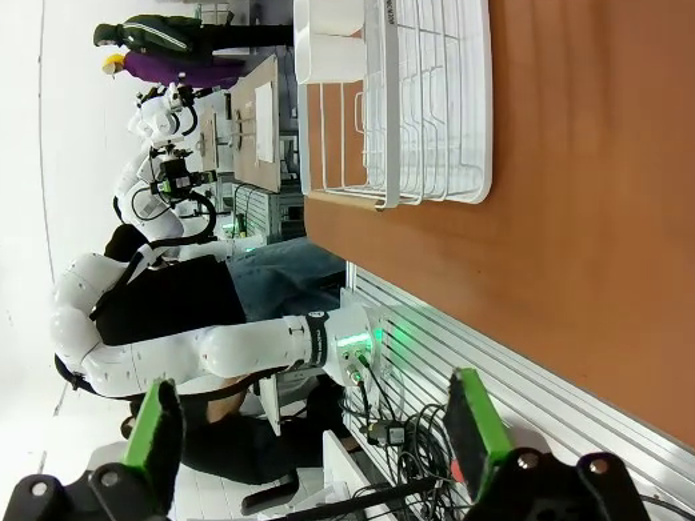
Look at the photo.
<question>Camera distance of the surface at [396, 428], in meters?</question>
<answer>0.938 m</answer>
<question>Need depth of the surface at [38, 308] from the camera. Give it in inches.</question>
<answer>179.8 in</answer>
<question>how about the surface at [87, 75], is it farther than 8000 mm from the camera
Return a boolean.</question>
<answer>false</answer>
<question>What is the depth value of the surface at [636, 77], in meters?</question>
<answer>0.342 m</answer>
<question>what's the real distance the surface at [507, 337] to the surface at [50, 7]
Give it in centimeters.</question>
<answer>579.1 cm</answer>
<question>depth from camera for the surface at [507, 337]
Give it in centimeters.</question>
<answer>54.1 cm</answer>
